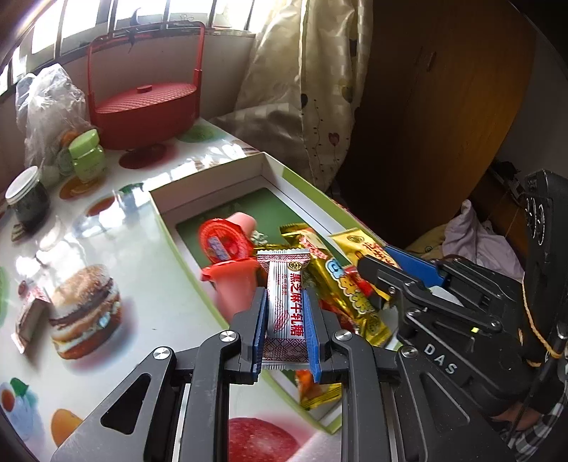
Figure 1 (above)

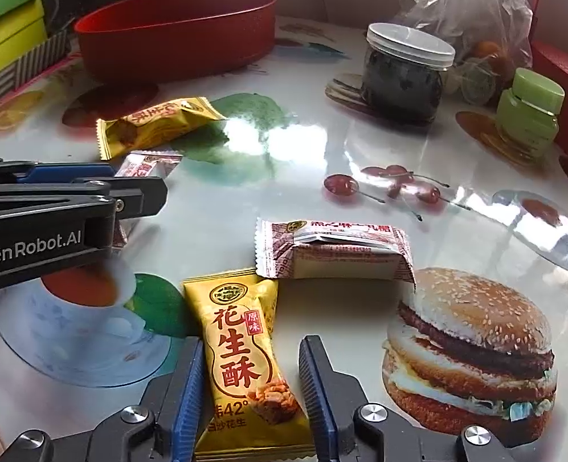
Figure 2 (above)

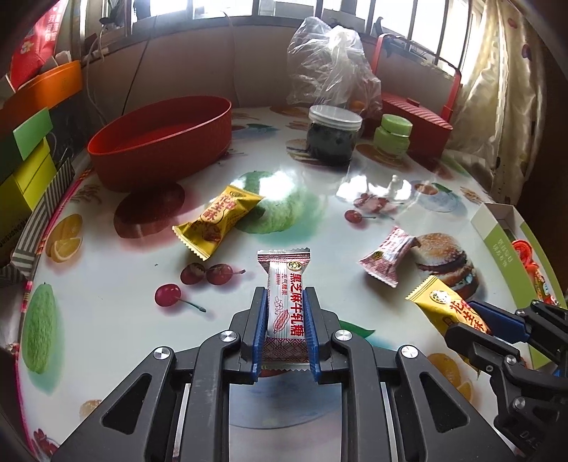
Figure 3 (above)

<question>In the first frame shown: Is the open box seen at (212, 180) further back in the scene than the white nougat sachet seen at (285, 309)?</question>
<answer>Yes</answer>
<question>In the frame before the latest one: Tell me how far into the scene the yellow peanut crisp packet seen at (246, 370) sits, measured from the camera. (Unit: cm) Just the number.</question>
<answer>10</answer>
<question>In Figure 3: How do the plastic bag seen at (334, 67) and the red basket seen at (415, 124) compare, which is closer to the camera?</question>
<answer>plastic bag</answer>
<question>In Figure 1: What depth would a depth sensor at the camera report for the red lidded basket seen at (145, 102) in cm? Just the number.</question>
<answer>25</answer>
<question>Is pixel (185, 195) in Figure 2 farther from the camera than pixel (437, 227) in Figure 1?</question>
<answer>No</answer>
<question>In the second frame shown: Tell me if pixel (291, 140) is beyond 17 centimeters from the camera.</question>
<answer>Yes</answer>
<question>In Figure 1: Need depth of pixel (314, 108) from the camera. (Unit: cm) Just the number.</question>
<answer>52</answer>
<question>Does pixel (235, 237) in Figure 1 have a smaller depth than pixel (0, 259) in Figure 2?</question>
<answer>No</answer>
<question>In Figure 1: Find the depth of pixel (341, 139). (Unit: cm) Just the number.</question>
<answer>59</answer>
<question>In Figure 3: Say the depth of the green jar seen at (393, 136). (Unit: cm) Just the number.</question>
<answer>28</answer>
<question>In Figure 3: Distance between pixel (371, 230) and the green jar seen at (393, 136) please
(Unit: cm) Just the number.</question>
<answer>19</answer>
